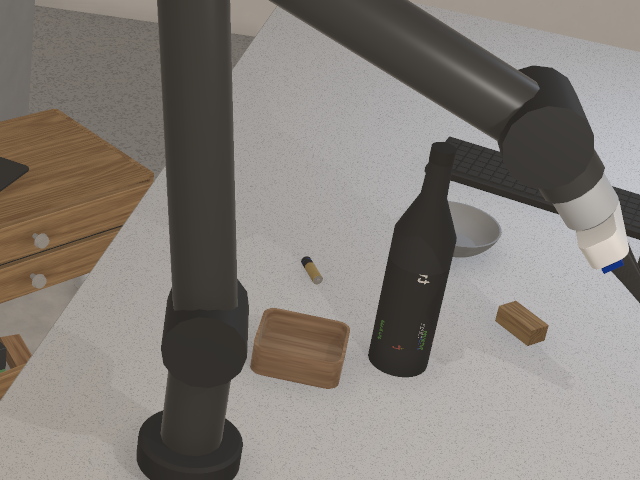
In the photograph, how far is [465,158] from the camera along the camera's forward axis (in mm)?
2291

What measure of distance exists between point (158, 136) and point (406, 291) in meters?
2.22

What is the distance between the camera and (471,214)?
6.901 ft

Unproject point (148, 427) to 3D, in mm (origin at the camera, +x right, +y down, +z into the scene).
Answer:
(-186, 204, 1549)

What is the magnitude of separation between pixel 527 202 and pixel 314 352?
0.58m

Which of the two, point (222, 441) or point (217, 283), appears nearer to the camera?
point (217, 283)

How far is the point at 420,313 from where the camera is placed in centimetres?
172.0

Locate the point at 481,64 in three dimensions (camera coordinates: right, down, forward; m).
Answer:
(0.149, -0.162, 1.312)

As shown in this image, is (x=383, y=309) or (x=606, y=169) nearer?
(x=383, y=309)

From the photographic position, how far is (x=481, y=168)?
7.444 ft

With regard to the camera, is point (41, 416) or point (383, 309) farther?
point (383, 309)

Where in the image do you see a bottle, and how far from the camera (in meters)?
(416,274), 1.691 meters

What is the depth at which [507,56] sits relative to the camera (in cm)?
274.9

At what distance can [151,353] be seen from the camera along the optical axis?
172.8 cm

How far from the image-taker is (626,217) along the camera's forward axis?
2.20 metres

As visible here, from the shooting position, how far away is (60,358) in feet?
5.55

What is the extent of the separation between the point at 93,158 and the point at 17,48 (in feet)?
1.57

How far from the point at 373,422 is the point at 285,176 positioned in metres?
0.60

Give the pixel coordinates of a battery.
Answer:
(311, 270)
